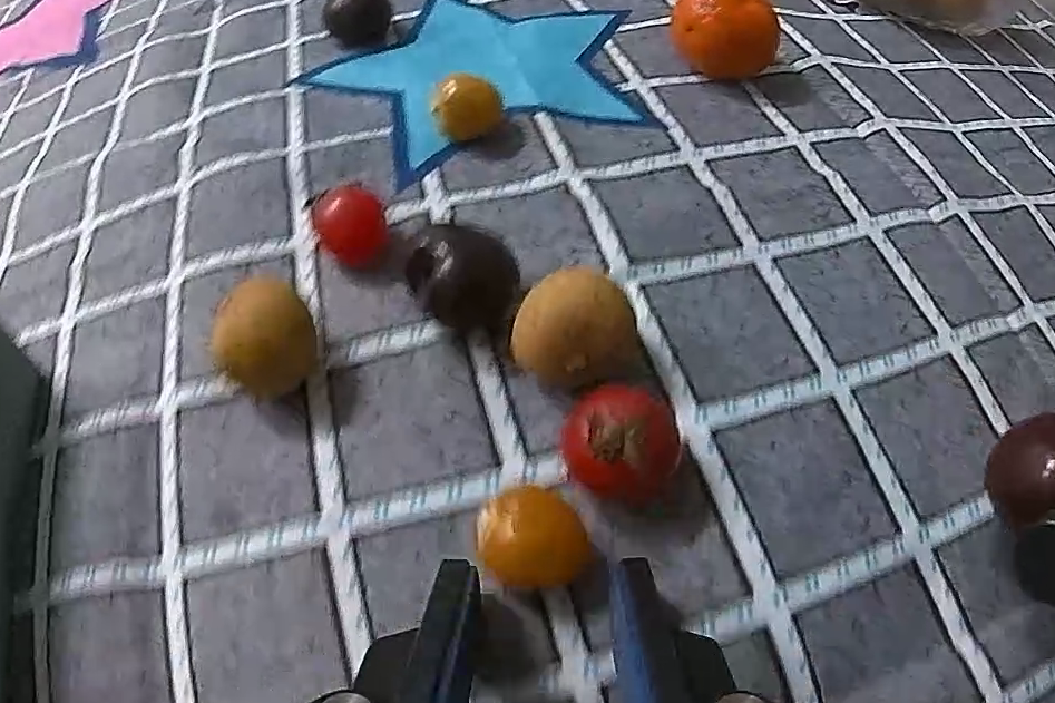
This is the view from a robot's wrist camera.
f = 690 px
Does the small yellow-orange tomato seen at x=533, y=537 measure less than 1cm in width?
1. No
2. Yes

1

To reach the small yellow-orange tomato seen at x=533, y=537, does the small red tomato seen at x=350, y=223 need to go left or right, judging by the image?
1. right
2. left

1

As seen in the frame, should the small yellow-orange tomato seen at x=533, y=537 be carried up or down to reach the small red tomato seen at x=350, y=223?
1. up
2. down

1

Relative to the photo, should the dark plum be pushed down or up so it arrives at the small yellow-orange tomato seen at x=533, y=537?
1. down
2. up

1

